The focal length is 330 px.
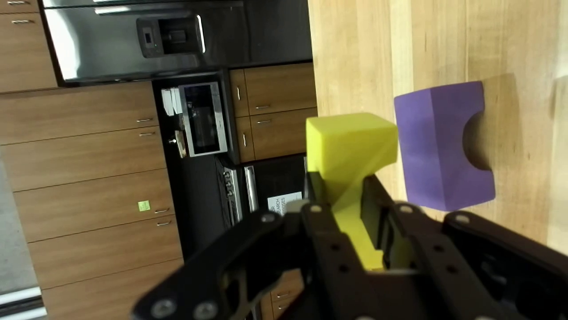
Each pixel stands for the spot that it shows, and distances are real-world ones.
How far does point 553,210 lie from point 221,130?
2527mm

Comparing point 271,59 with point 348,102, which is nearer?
point 348,102

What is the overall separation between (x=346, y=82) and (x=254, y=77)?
2.120m

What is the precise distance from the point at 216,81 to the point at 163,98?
0.466 metres

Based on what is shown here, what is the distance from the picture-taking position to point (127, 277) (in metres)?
2.688

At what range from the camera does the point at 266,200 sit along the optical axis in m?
2.563

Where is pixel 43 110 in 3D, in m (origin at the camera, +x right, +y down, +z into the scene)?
(-1.678, -0.343, 2.273)

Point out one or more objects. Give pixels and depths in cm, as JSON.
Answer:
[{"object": "purple arch block", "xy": [444, 146], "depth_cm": 19.8}, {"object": "yellow block", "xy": [352, 138], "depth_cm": 15.4}]

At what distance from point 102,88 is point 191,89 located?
0.620 m

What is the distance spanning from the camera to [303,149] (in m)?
2.648

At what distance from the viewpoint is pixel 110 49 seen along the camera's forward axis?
201.7cm

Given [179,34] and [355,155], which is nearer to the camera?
[355,155]

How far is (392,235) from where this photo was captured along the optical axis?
0.409 feet

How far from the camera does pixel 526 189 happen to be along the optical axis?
0.189 metres

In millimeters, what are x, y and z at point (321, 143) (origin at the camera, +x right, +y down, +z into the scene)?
(18, -8, 153)

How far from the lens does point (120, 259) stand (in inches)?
104.25

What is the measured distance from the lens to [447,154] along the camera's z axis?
0.651ft

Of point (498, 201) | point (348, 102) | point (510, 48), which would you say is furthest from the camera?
point (348, 102)
